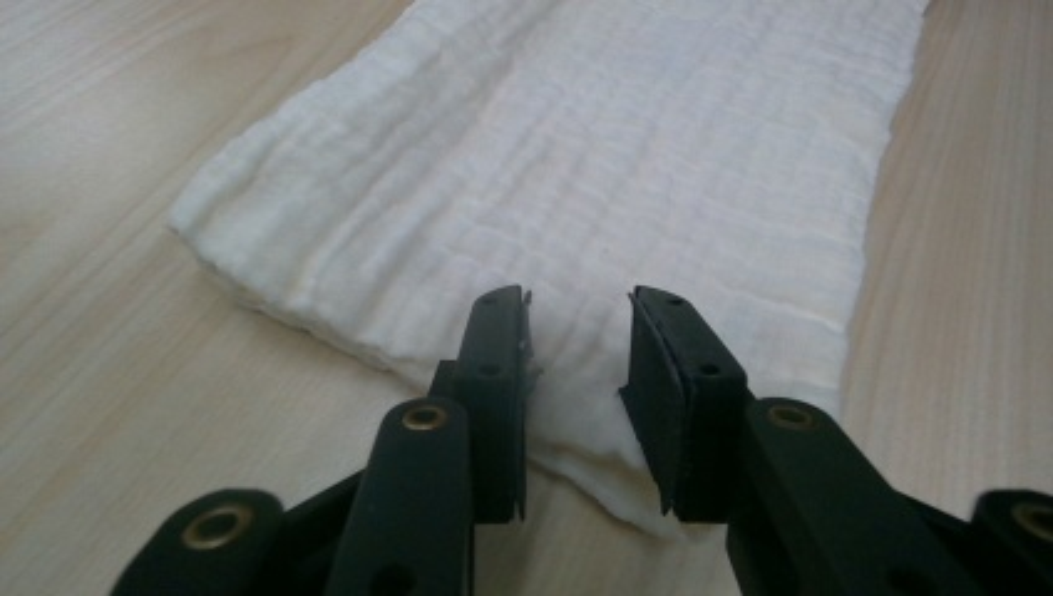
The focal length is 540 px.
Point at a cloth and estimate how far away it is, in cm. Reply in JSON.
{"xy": [582, 147], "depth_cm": 14.5}
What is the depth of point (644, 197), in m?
0.14
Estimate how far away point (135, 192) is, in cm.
12.6
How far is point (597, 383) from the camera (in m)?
0.10
